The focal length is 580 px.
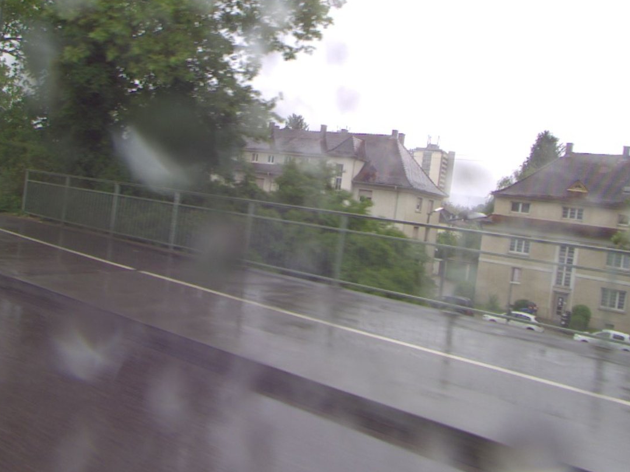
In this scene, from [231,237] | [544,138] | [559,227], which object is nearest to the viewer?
[231,237]

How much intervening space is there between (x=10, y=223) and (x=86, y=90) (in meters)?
3.71

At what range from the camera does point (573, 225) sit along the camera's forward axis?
165 ft

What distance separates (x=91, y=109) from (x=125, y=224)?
146 inches

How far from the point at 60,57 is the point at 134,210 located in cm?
390

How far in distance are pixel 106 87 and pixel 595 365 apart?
39.2 ft

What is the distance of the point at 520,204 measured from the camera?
5261 centimetres

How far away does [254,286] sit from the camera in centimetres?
936

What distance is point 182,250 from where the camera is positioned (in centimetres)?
1419

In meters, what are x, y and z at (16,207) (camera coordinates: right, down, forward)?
(-8.65, -0.80, 16.22)

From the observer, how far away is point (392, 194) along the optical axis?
57.3m

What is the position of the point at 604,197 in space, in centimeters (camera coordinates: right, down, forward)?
(2425, -317, 4978)

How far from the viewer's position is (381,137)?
208 ft

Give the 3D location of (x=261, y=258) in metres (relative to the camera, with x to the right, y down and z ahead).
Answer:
(-1.29, 0.50, 13.50)

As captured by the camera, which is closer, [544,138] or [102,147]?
[102,147]

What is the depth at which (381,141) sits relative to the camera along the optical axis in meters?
62.8

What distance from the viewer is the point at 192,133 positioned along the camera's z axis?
15.0 meters

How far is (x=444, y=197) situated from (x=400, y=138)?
27.0 feet

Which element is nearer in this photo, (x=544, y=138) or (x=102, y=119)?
(x=102, y=119)

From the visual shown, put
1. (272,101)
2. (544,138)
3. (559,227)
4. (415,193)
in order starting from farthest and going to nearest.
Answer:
1. (544,138)
2. (415,193)
3. (559,227)
4. (272,101)

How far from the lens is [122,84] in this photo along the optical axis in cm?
1612

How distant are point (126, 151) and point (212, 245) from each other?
4.09 metres
